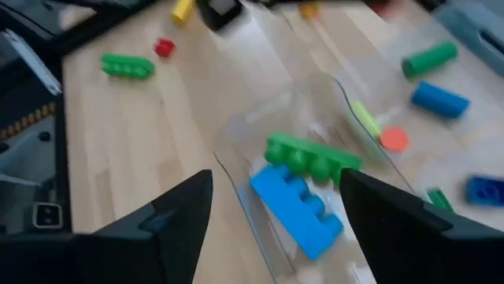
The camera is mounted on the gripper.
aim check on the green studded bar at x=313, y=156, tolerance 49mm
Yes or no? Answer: no
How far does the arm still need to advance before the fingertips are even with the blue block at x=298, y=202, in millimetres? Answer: Approx. 186mm.
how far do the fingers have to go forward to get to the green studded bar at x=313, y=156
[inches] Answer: 8.4in ahead.
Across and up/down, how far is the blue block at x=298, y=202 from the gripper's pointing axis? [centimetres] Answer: The gripper should go 4.7cm right and 13.3cm down.
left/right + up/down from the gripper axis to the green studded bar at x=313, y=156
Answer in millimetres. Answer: Move the gripper 68mm right and 80mm down.
